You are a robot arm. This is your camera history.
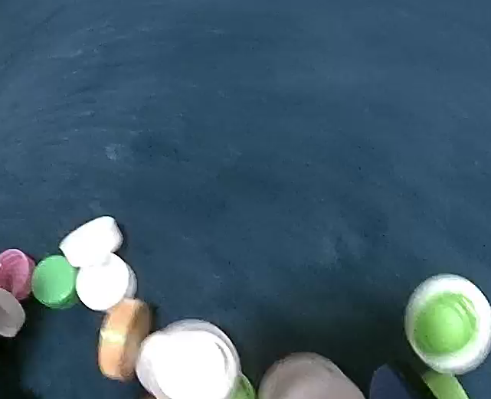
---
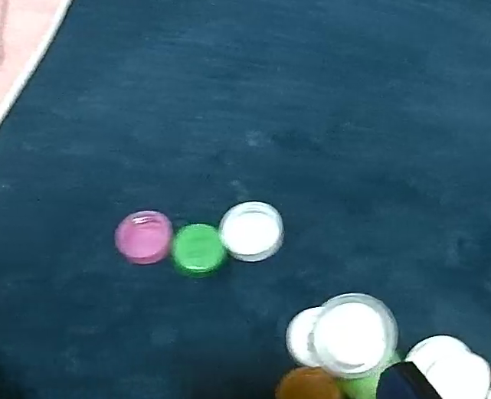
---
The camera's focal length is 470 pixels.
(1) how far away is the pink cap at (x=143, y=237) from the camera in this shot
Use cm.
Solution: ~25.0 cm.
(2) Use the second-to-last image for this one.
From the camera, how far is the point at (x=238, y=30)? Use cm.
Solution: ~28.2 cm.
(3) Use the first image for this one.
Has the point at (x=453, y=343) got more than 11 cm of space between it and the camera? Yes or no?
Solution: Yes.
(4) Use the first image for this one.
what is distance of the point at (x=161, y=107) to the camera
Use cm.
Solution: ~26.9 cm.
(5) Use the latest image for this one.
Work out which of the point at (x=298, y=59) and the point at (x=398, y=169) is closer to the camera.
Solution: The point at (x=398, y=169).
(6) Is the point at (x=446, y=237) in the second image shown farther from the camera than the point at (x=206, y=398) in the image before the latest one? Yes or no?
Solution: Yes.
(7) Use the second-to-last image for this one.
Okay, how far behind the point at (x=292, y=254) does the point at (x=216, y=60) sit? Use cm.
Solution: ~5.4 cm.
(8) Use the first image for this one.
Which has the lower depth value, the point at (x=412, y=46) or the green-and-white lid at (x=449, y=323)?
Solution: The green-and-white lid at (x=449, y=323).
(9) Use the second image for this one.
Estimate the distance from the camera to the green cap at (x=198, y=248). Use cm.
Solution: ~24.3 cm.
